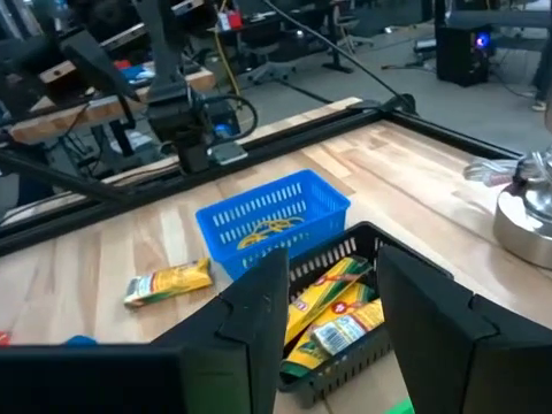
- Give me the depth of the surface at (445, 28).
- The camera is 121.7 inches from the surface at (445, 28).
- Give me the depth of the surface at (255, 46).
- The camera is 151.2 inches from the surface at (255, 46).
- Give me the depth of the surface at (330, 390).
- The camera is 10.8 inches from the surface at (330, 390).
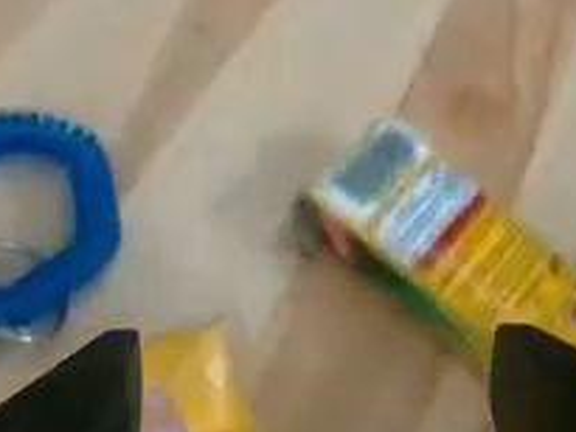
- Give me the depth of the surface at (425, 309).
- The camera is 8.5 inches from the surface at (425, 309).
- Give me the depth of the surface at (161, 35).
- The camera is 9.6 inches from the surface at (161, 35).
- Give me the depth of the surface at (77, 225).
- The camera is 7.9 inches from the surface at (77, 225).
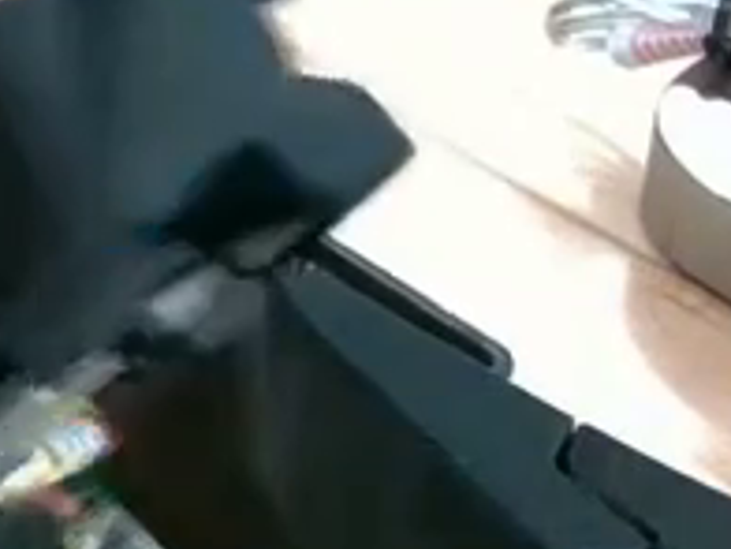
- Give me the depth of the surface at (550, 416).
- The camera is 3.3 inches from the surface at (550, 416).
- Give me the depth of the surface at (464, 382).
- The camera is 3.4 inches from the surface at (464, 382).
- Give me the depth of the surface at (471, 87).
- The camera is 20.1 inches from the surface at (471, 87).
